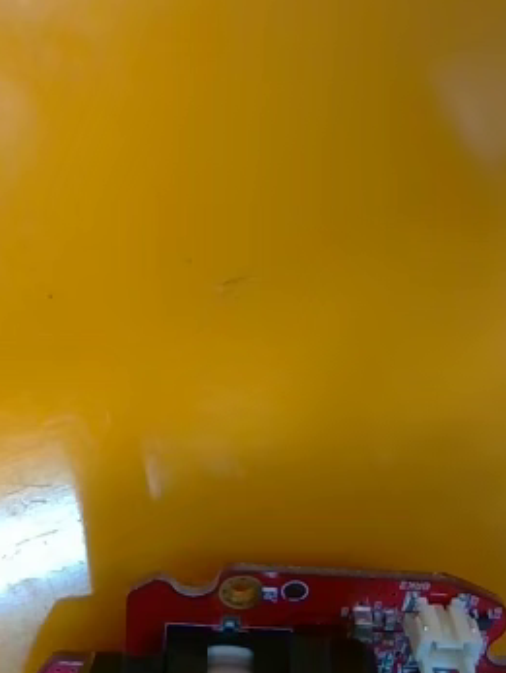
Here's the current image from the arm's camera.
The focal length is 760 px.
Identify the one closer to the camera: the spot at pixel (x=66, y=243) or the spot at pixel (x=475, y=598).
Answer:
the spot at pixel (x=66, y=243)
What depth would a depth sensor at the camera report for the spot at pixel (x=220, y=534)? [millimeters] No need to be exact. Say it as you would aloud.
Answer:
one hundred six millimetres
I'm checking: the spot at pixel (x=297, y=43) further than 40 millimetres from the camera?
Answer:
yes
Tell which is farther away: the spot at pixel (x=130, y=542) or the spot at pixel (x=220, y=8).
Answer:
the spot at pixel (x=130, y=542)
